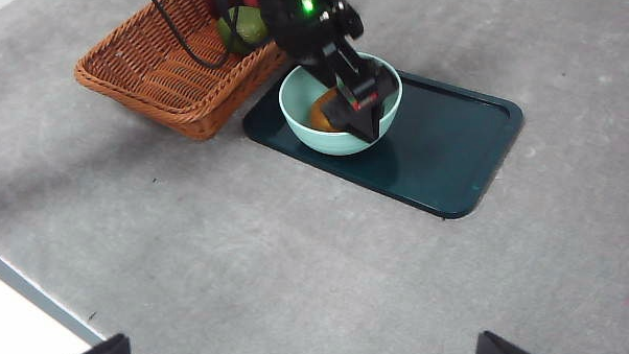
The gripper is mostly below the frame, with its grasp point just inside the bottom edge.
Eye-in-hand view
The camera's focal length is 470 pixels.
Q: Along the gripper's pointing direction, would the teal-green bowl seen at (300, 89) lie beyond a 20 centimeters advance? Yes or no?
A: Yes.
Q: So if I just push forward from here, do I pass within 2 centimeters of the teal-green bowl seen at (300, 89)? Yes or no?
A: No.
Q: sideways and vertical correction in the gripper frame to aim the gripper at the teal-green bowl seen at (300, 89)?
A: Left by 0.3 centimeters; up by 3.6 centimeters.
